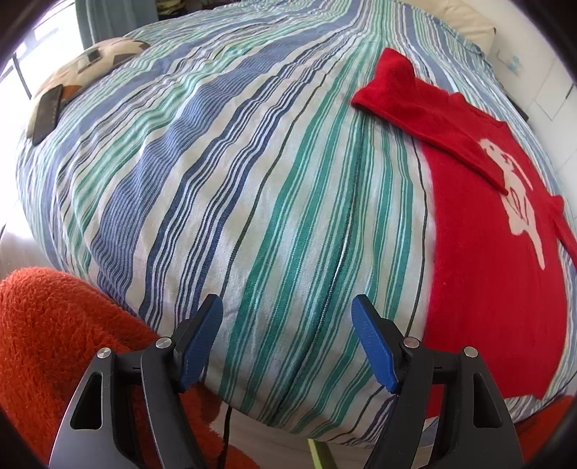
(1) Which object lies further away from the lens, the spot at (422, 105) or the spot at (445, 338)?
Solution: the spot at (422, 105)
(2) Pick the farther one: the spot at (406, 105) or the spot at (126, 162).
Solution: The farther one is the spot at (406, 105).
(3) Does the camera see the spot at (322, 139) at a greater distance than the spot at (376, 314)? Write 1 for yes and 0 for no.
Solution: 1
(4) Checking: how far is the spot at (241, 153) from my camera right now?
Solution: It's about 16.5 cm away.
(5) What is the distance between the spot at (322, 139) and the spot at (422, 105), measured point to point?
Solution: Looks like 16.8 cm.
